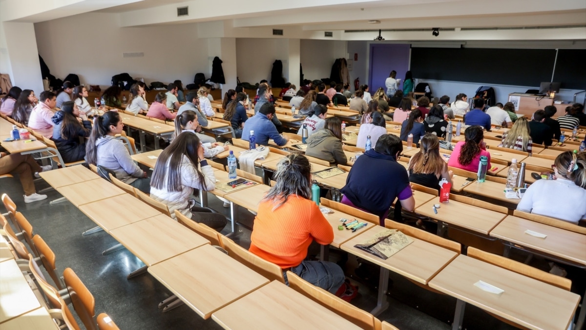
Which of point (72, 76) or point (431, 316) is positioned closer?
point (431, 316)

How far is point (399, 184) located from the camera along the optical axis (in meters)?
3.48

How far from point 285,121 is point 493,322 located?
6.13 meters

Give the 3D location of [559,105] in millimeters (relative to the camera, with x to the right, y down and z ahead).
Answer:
(8370, -1872, 12305)

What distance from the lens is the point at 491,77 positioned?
1461 centimetres

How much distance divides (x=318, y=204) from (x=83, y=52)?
1047cm

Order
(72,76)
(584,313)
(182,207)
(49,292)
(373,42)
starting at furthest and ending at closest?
(373,42)
(72,76)
(182,207)
(584,313)
(49,292)

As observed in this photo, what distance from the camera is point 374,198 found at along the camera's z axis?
3.59m

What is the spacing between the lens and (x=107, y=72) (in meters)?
11.8

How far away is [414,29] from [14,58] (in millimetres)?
11493

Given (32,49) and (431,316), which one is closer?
(431,316)

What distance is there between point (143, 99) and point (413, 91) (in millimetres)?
11032

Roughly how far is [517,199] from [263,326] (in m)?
3.03

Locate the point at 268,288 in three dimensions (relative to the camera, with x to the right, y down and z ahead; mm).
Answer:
(-148, 754, 2398)

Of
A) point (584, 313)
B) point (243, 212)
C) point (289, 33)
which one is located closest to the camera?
point (584, 313)

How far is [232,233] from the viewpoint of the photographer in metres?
4.43

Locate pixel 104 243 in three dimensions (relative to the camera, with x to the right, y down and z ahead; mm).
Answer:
(-2114, 883, 4398)

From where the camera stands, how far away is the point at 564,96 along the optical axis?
1307 centimetres

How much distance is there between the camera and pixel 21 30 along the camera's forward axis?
8.91 meters

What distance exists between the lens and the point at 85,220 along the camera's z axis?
16.2 feet

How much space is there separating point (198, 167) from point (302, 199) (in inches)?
60.9

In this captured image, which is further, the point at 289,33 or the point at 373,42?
the point at 373,42

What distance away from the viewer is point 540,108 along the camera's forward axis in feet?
41.4
